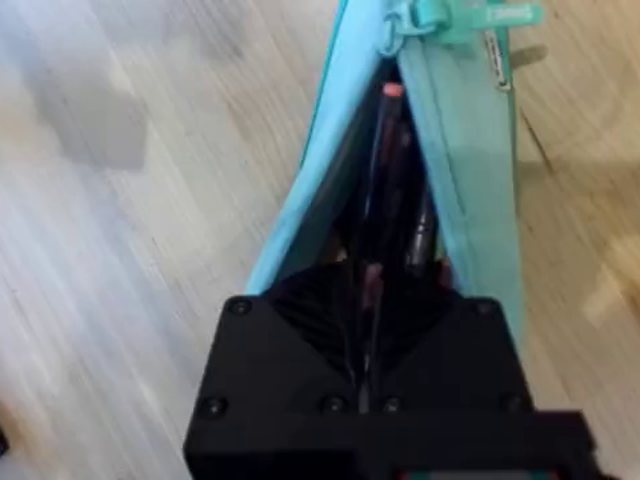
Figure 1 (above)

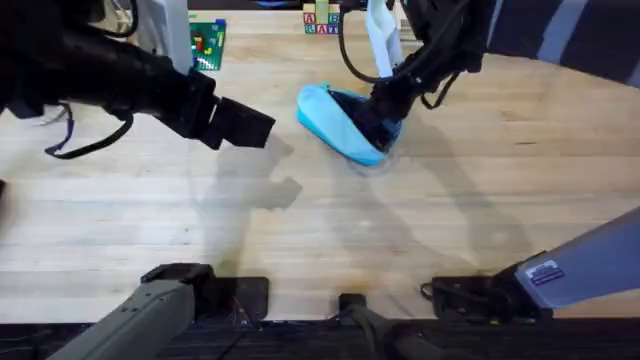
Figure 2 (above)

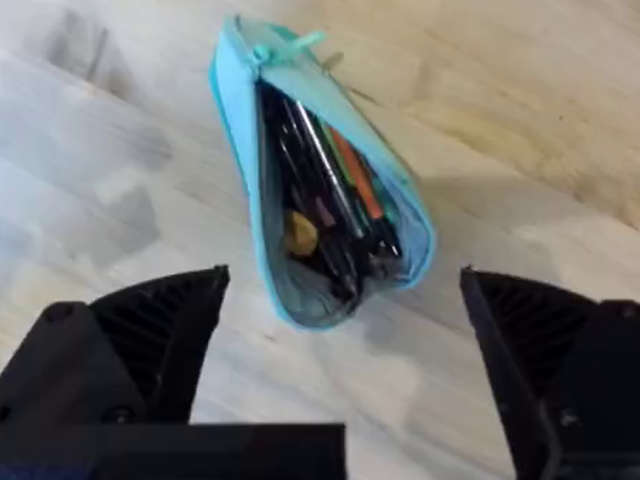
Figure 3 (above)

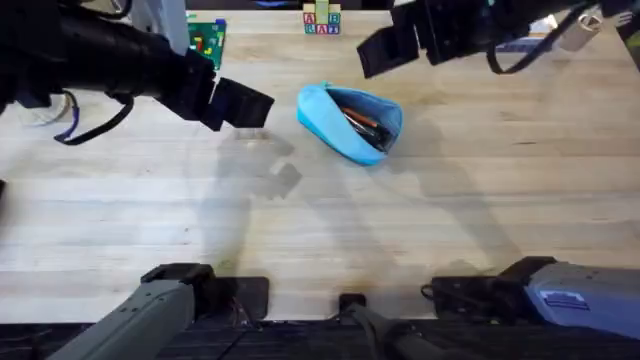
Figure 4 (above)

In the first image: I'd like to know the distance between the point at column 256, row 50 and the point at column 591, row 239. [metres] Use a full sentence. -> The point at column 256, row 50 and the point at column 591, row 239 sit about 0.201 m from each other.
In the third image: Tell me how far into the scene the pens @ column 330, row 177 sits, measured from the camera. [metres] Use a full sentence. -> The camera is separated from the pens @ column 330, row 177 by 0.381 m.
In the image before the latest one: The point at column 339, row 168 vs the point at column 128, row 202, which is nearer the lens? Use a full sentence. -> Between the point at column 128, row 202 and the point at column 339, row 168, the nearer to the camera turns out to be the point at column 339, row 168.
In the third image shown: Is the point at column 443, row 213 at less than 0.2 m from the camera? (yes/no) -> no
